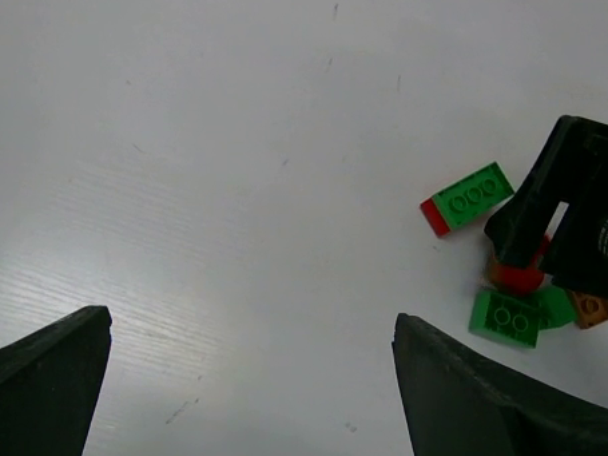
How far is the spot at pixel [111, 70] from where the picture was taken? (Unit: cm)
41.7 centimeters.
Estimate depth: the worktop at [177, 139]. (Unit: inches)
Estimated at 16.3 inches.
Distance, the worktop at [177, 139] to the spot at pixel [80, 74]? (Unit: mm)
They're about 92 millimeters apart.
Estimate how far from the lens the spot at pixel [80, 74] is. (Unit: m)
Estimated at 0.410 meters.
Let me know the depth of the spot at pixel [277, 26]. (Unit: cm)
It's roughly 46.4 centimeters from the lens.
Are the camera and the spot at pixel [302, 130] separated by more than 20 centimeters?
Yes.
